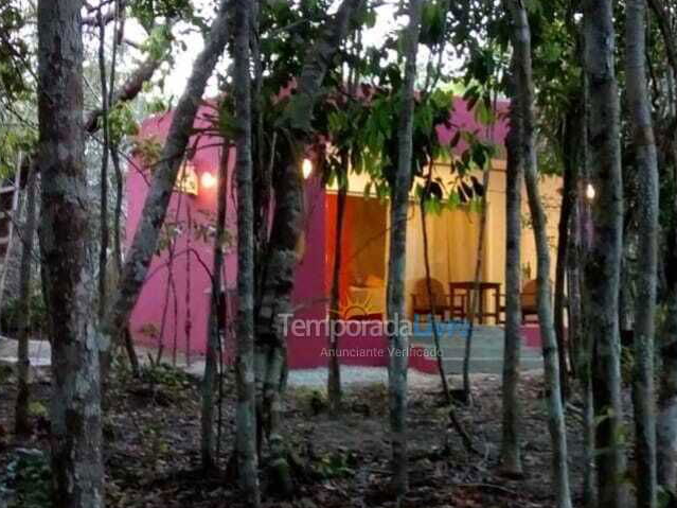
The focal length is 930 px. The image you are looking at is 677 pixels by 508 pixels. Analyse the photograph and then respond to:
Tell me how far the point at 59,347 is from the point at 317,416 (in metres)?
6.43

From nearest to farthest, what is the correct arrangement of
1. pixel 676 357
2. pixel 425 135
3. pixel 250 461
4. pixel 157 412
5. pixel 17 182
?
pixel 676 357, pixel 250 461, pixel 425 135, pixel 157 412, pixel 17 182

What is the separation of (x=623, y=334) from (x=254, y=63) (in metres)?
5.04

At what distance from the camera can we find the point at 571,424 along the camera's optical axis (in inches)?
357

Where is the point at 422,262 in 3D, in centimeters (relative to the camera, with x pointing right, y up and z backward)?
(152, -16, -1689)

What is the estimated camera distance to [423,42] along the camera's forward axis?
7.38 m

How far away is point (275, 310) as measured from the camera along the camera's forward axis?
666cm

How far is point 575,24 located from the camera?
22.5 ft

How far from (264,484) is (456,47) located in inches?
143

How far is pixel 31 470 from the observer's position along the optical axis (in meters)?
5.62

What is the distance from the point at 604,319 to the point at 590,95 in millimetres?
796

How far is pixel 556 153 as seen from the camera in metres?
9.04

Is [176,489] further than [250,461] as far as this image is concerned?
Yes

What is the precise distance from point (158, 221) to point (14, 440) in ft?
8.13

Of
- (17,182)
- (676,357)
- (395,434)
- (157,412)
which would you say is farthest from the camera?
(17,182)

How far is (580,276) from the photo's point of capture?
9226 mm

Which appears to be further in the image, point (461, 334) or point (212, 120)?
point (461, 334)

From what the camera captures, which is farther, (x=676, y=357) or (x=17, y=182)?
(x=17, y=182)

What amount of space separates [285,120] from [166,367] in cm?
554

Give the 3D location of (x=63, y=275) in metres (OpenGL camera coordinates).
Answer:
(-0.99, -0.08, -3.41)

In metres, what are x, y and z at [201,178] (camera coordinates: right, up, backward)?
(-2.09, 1.15, -14.47)

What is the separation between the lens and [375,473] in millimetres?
7229

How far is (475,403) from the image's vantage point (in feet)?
34.6
